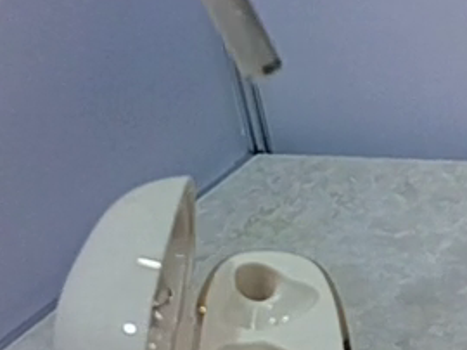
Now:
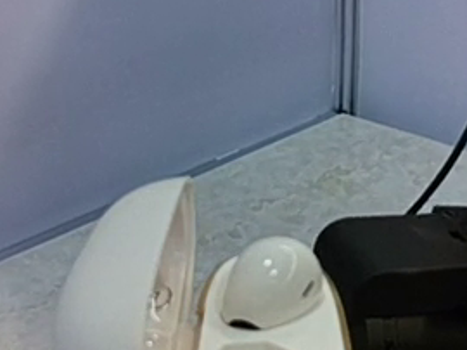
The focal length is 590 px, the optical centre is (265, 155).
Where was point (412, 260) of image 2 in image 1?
moved
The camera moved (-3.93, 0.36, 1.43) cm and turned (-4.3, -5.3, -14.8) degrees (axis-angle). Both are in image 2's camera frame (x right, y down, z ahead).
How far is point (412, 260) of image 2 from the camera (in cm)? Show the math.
Match in image 1: it moved, so can't triangulate
Depth ~ 17.5 cm
